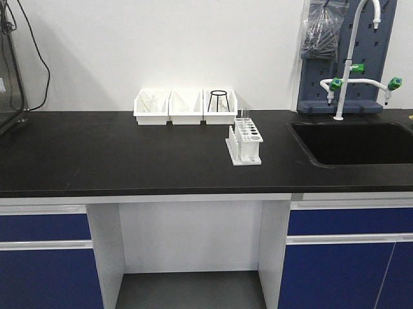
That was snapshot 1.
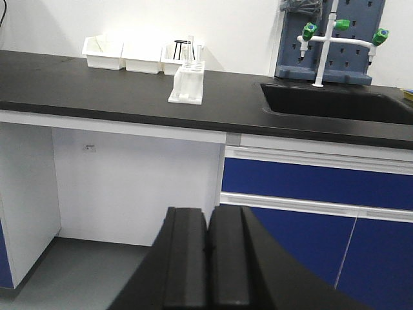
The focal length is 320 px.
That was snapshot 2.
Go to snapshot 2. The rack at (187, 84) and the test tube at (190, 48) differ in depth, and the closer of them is the rack.
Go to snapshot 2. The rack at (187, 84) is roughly 3.4 inches across.
